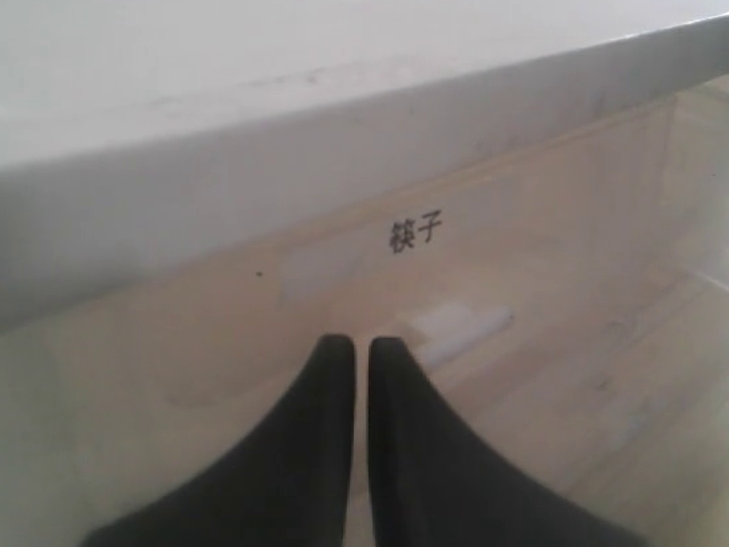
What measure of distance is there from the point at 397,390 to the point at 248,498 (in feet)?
0.107

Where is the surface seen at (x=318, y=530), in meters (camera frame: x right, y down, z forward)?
(-0.004, 0.023, 0.061)

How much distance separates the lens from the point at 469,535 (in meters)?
0.058

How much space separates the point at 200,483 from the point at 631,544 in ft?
0.134

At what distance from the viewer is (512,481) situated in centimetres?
7.2

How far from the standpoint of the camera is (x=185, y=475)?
122 mm

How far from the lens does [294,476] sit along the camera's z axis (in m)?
0.071

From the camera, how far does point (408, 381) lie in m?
0.097

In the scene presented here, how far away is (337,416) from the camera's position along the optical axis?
88 mm

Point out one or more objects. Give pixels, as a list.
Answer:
- bold dark label [414, 235]
- white tab handle [460, 321]

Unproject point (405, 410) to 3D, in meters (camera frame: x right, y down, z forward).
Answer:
(0.005, 0.018, 0.088)

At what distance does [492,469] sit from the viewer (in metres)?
0.075

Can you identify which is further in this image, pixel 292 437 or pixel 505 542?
pixel 292 437

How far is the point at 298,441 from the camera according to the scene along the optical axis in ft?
0.261

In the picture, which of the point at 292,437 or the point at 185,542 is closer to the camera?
the point at 185,542

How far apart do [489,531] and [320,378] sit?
43 millimetres

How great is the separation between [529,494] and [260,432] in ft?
0.106
